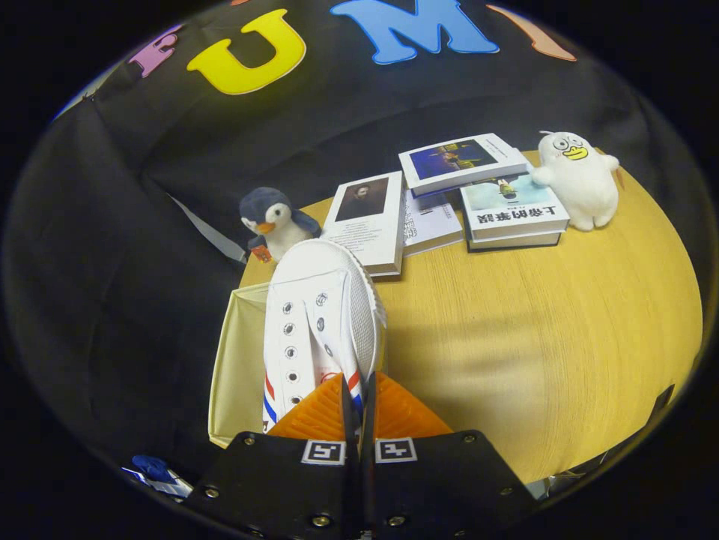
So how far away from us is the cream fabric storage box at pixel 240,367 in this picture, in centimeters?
about 30 cm
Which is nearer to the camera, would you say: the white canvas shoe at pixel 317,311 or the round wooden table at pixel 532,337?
the white canvas shoe
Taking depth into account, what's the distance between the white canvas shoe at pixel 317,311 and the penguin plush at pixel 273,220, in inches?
about 14 in
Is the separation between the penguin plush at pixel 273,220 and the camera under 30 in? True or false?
true
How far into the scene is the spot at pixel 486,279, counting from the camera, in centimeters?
about 36 cm
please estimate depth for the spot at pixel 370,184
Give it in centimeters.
about 54 cm
